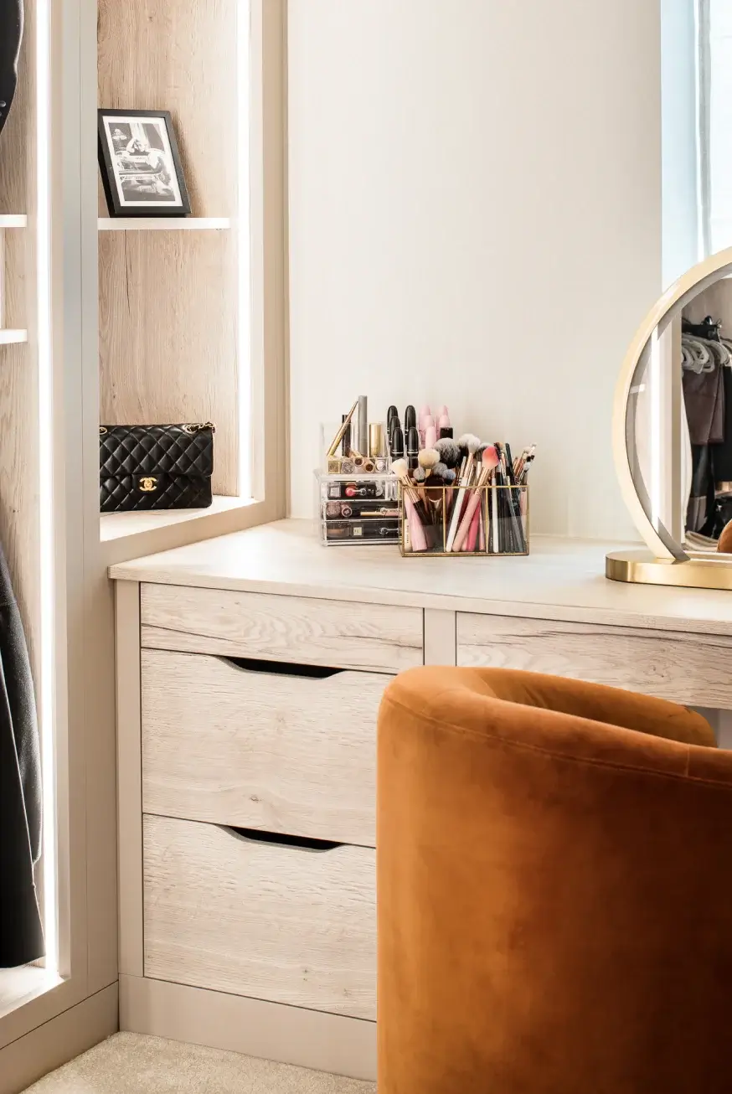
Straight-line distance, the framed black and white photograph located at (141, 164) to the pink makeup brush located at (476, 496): 0.93m.
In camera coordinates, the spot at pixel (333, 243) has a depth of 3.72m.
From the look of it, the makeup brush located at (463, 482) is 3.38m from the camera.
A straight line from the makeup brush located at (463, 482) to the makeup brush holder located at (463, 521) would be 0.07m long.
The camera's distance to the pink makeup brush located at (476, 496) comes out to 3.37m.
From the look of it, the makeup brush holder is 3.37m from the camera.
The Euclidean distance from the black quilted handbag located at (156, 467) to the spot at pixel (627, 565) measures 0.93m.
